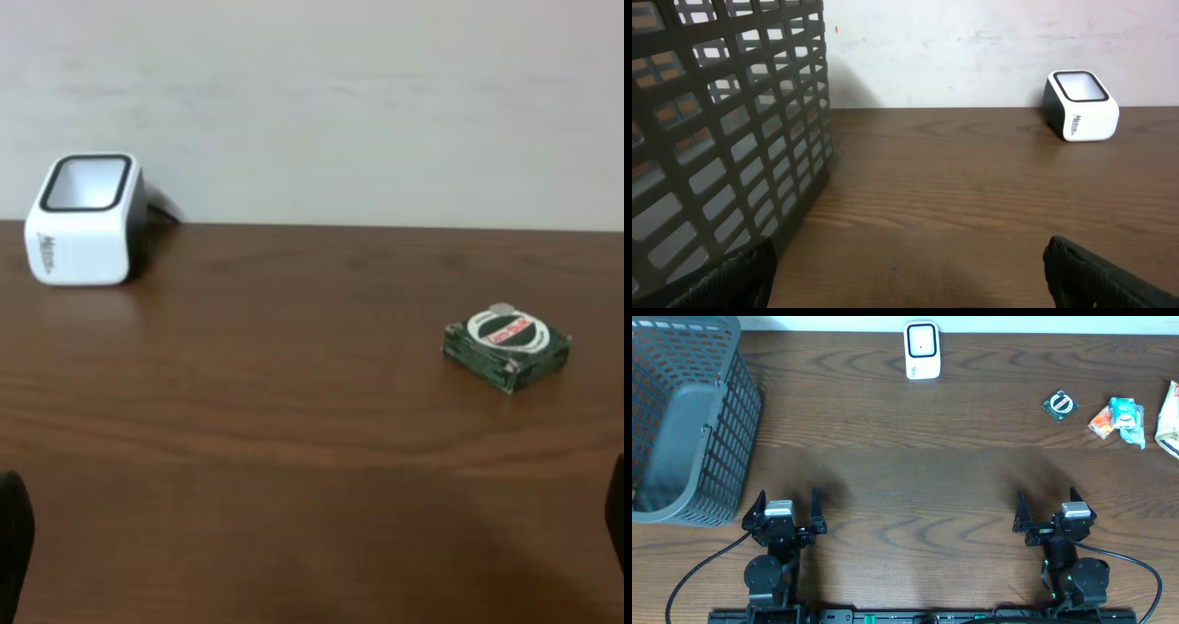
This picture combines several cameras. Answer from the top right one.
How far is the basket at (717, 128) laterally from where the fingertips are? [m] Left by 0.124 meters
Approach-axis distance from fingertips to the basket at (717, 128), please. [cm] 9.9 centimeters
